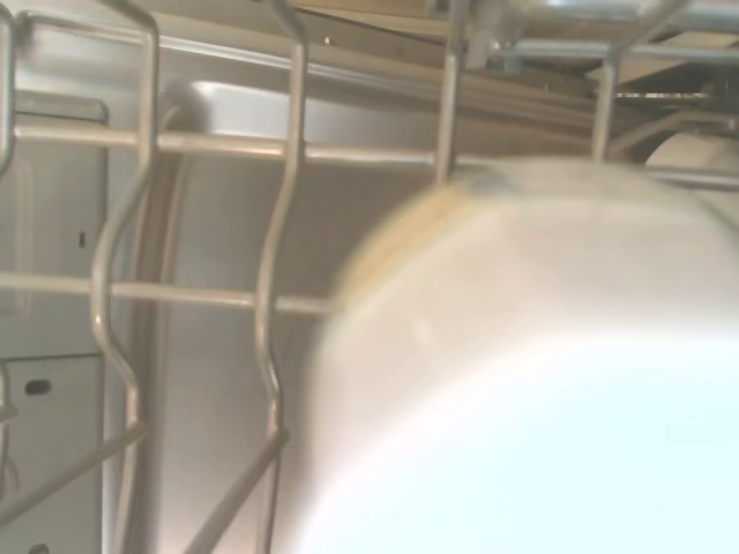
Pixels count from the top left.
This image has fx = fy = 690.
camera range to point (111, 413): 30.5 cm
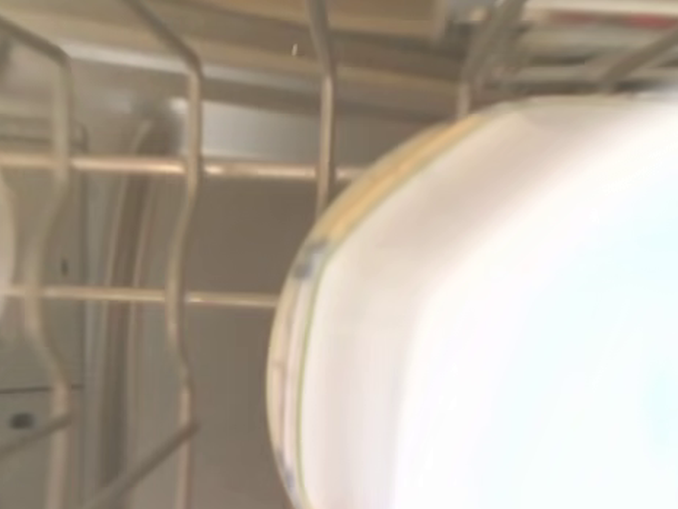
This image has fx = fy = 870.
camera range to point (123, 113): 35.5 cm
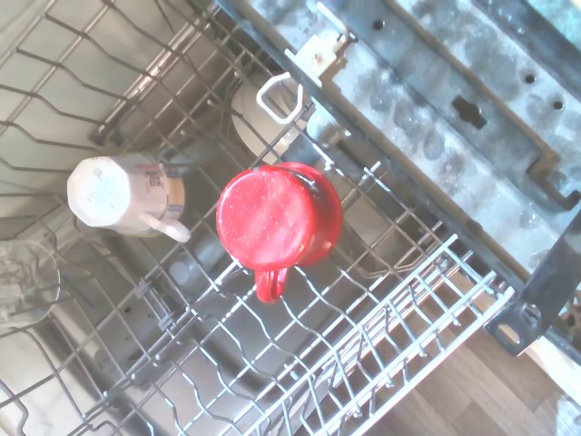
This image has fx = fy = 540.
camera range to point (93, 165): 45.8 cm
